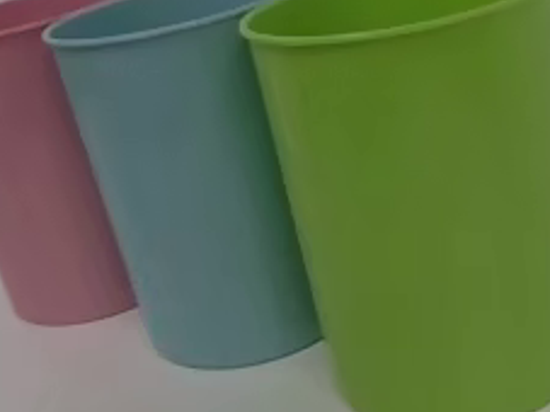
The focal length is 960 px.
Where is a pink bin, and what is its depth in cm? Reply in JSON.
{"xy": [6, 117], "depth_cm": 64.7}
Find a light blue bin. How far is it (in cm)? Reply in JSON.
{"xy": [170, 117], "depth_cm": 53.9}
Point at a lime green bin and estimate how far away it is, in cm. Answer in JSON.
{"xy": [422, 153], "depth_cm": 44.7}
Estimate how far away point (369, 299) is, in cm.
49.7
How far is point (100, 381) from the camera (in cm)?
63.3
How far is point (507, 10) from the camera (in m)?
0.428
